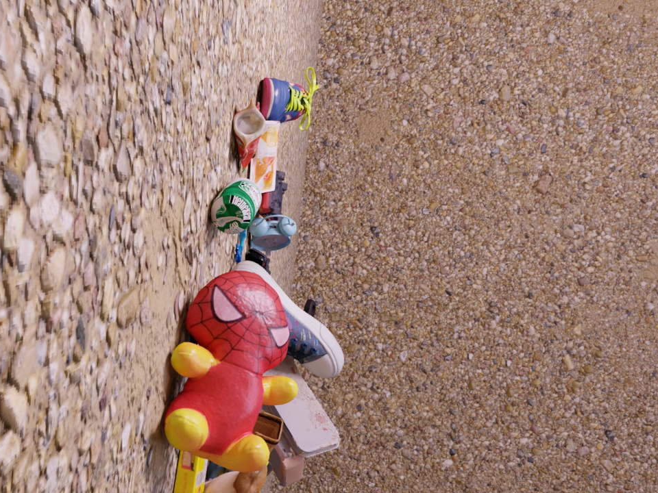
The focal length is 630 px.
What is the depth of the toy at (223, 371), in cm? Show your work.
Edges: (231, 270), (231, 470)
Actual size: about 21.7 cm
Size in pixels = 470 - 270 = 200 px
Depth = focal length * actual size / size in pixels = 630 * 21.7 / 200 = 68.4 cm
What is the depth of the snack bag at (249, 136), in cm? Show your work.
Edges: (235, 112), (247, 166)
Actual size: about 8.1 cm
Size in pixels = sqrt((247 - 235)^2 + (166 - 112)^2) = 55 px
Depth = focal length * actual size / size in pixels = 630 * 8.1 / 55 = 92.8 cm
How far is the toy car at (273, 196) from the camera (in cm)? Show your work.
Edges: (279, 170), (268, 214)
Actual size: about 8.5 cm
Size in pixels = sqrt((279 - 268)^2 + (214 - 170)^2) = 45 px
Depth = focal length * actual size / size in pixels = 630 * 8.5 / 45 = 119.0 cm
